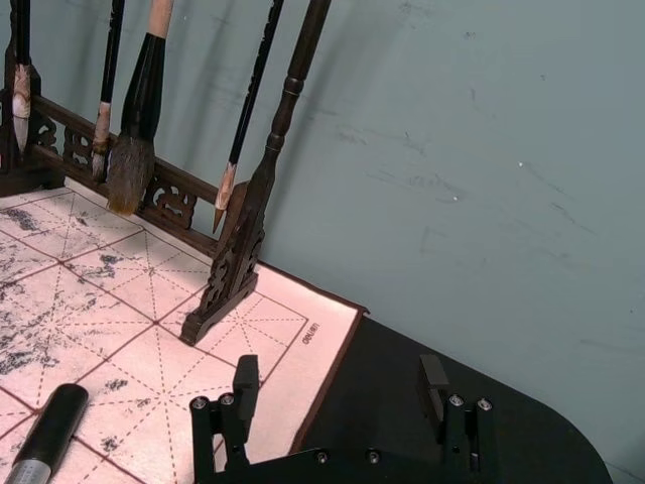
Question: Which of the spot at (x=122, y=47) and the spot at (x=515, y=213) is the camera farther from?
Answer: The spot at (x=122, y=47).

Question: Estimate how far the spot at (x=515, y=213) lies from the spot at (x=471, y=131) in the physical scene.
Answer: 8.5 centimeters.

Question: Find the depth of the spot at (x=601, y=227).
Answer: 34.3 centimeters.

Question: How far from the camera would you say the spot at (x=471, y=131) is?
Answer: 34.7 centimeters.

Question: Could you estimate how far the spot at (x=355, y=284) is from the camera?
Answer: 42.8 centimeters.

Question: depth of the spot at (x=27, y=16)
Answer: 30.5 centimeters.

